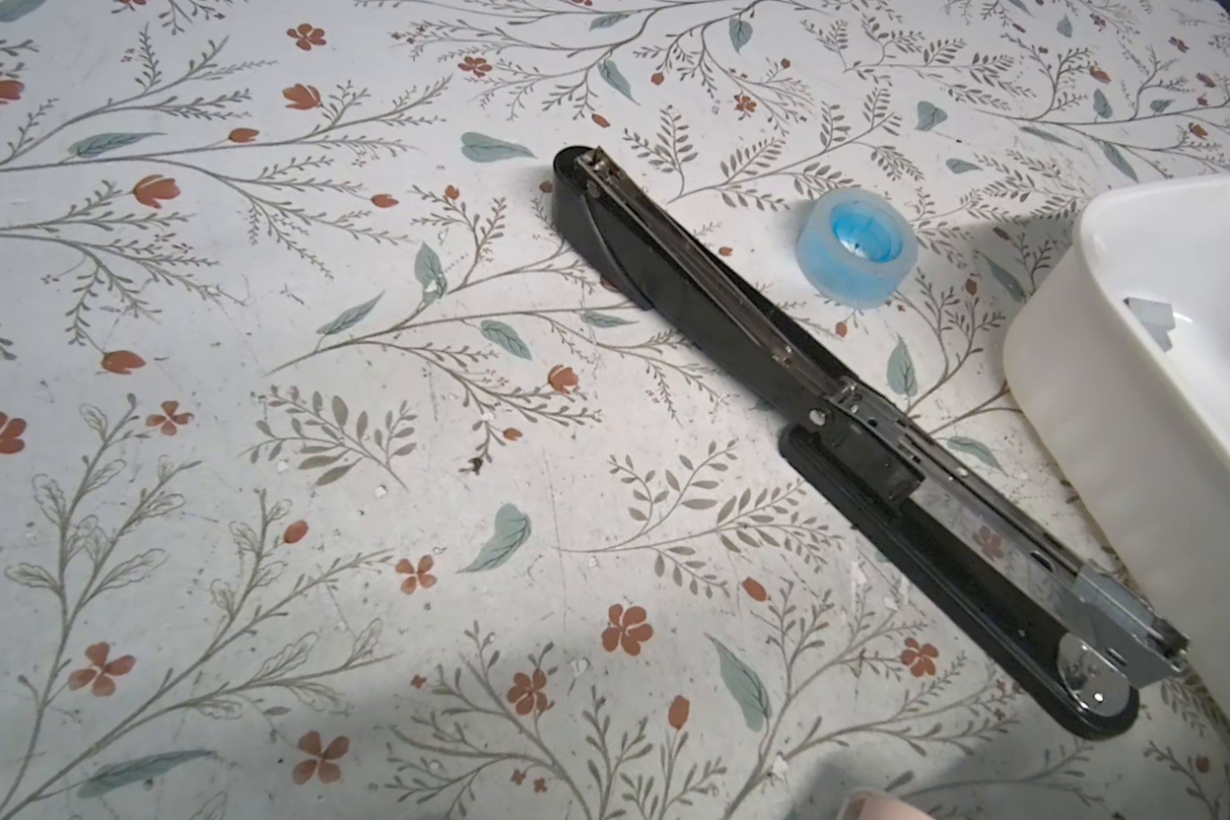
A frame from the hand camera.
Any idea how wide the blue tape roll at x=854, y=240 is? 49 millimetres
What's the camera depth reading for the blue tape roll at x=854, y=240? 313 millimetres
